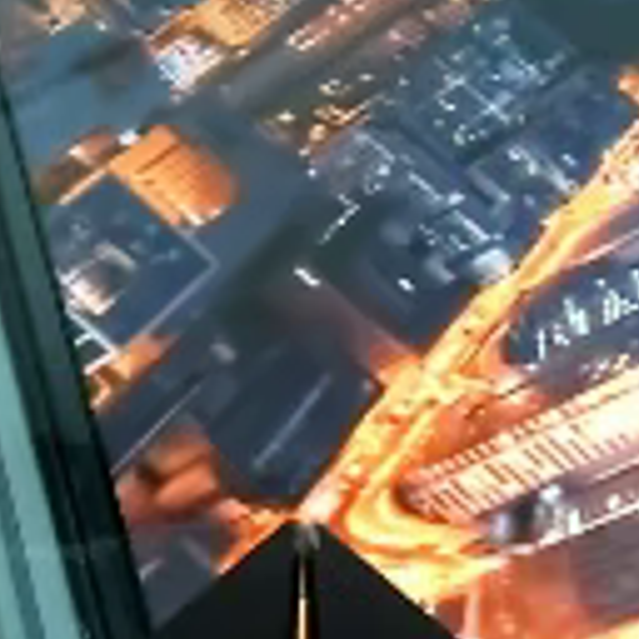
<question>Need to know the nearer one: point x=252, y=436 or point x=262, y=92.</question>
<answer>point x=252, y=436</answer>
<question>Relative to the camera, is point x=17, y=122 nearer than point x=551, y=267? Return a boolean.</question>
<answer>false</answer>
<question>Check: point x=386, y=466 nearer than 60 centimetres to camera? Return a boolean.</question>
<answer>true</answer>
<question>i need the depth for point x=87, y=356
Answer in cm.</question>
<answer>53.0 centimetres</answer>
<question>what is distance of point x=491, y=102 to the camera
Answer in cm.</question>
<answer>52.8 centimetres</answer>
